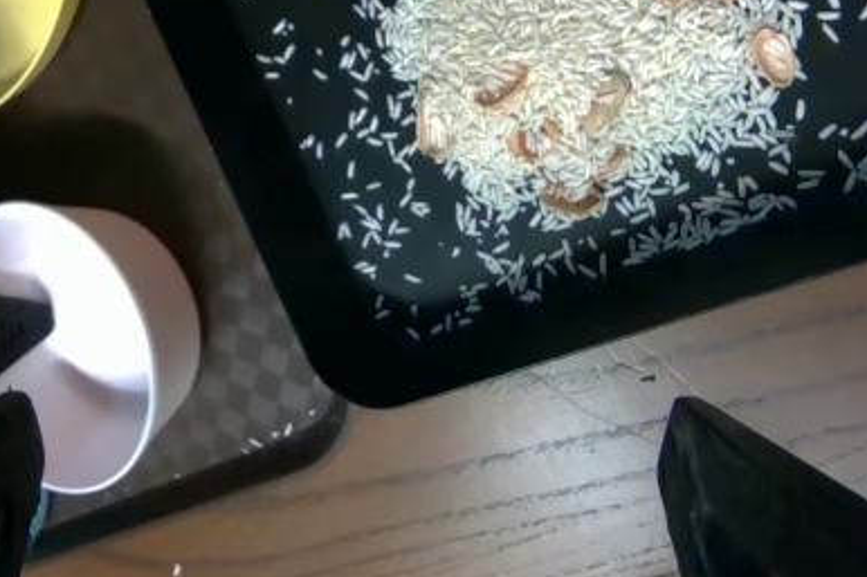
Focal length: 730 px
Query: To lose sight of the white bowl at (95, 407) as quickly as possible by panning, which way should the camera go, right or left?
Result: right
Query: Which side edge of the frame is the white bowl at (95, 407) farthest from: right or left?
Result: right
